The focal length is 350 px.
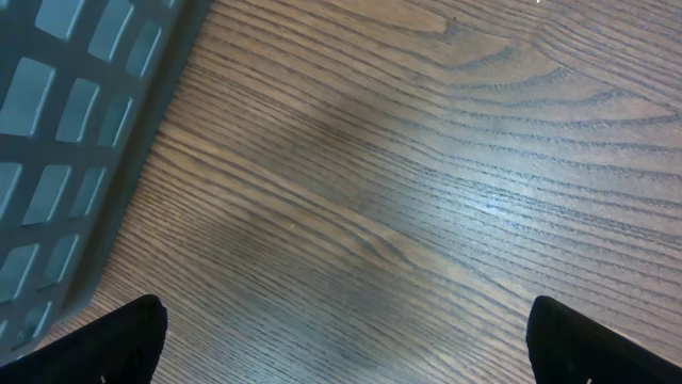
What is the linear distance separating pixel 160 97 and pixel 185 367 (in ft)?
0.534

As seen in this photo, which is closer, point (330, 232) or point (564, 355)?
point (564, 355)

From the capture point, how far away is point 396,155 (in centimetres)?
20.0

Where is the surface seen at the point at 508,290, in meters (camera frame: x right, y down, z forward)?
(0.093, 0.055, 0.192)

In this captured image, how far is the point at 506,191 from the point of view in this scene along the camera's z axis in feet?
0.633

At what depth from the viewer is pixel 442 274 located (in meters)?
0.196

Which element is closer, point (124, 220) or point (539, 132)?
point (539, 132)

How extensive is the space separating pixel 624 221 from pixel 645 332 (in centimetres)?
6.0

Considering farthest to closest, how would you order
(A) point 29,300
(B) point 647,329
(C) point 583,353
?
(B) point 647,329
(A) point 29,300
(C) point 583,353

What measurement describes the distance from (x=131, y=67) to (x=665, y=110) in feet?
0.894

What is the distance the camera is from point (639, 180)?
0.186 meters

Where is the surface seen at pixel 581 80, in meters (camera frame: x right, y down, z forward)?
(0.132, -0.062, 0.189)

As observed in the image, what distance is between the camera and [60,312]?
0.182 meters

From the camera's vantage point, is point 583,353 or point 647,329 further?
point 647,329

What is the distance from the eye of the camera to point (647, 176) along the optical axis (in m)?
0.185

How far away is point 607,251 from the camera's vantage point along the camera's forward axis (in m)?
0.187

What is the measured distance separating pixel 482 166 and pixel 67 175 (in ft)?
0.662

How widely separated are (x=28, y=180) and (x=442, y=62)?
0.201m

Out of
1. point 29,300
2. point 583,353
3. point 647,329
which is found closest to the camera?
point 583,353

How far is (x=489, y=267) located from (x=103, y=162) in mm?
207

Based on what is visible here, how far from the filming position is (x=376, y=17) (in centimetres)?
20.2

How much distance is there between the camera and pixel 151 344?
86 millimetres

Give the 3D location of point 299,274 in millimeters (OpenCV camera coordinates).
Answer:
(-25, 48, 205)
